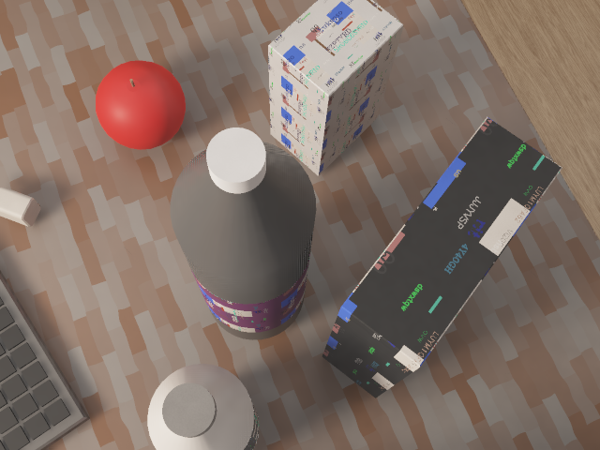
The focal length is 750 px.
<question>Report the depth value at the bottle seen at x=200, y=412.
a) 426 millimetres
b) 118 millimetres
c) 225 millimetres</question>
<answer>a)</answer>
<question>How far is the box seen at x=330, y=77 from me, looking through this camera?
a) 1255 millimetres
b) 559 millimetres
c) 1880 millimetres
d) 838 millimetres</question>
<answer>b)</answer>
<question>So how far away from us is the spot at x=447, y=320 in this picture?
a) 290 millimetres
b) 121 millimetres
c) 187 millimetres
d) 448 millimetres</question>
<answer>d)</answer>
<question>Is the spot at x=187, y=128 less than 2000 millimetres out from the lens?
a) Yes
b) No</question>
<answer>a)</answer>
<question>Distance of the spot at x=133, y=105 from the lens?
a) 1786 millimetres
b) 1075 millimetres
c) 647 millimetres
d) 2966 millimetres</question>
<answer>c)</answer>
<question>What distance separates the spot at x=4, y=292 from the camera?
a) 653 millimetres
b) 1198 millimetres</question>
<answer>a)</answer>
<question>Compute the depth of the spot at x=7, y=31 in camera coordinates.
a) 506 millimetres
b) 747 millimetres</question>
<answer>b)</answer>
